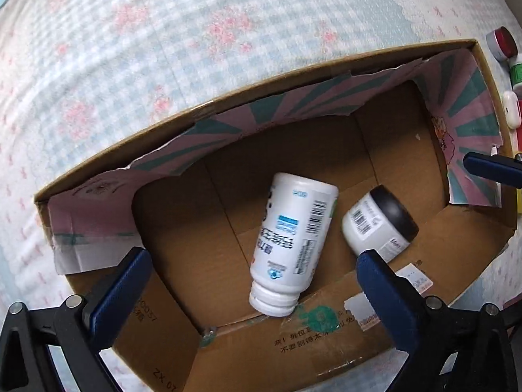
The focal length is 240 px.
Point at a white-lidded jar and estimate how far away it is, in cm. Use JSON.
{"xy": [299, 207], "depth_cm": 15.5}
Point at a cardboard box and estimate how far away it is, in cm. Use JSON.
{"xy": [194, 337], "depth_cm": 18.2}
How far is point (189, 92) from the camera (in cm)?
19.1
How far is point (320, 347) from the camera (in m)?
0.134
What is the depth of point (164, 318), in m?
0.163
